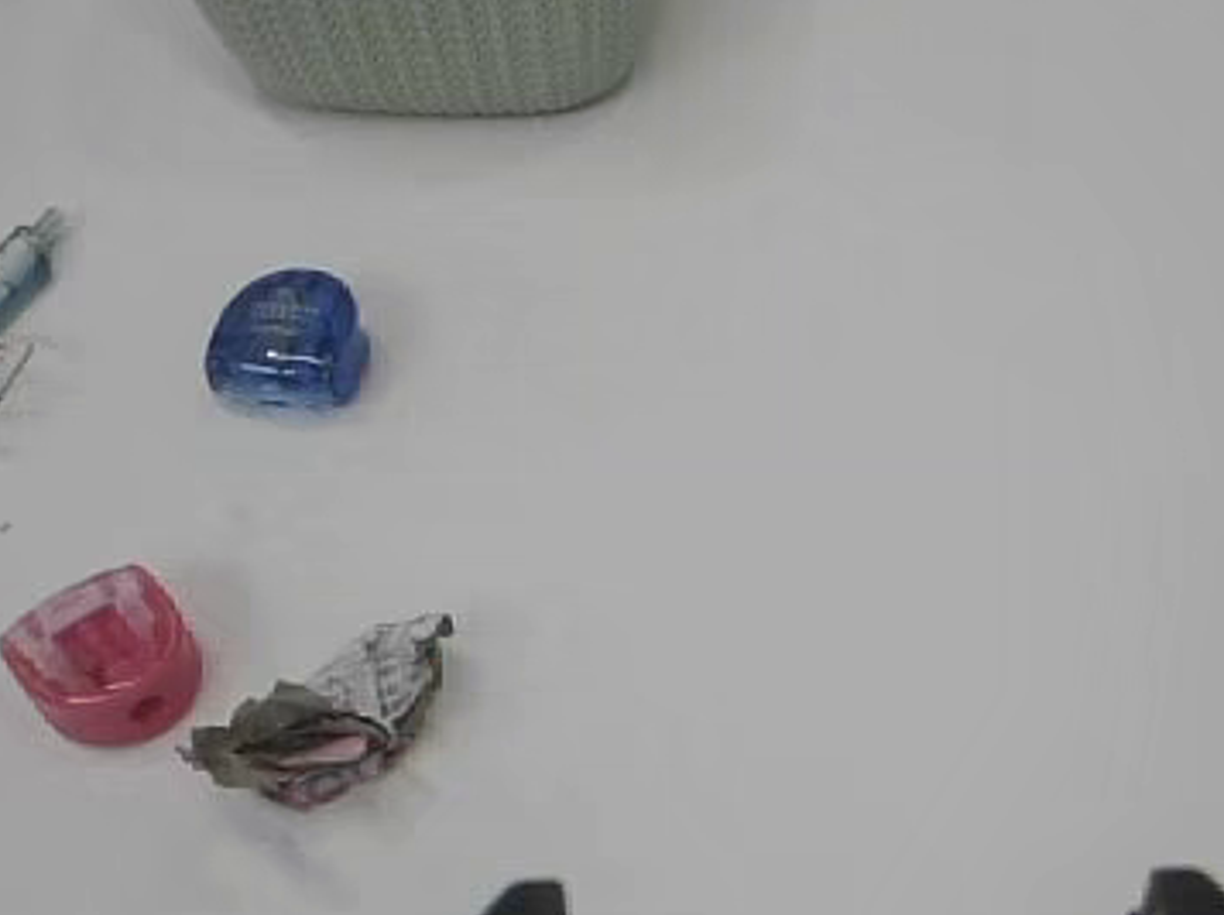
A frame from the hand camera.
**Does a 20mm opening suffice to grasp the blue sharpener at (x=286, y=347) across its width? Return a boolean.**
False

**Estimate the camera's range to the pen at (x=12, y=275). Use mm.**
471

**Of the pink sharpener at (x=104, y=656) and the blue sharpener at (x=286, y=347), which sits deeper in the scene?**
blue sharpener

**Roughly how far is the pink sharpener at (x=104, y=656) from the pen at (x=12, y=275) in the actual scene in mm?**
148

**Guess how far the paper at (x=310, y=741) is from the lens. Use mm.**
366

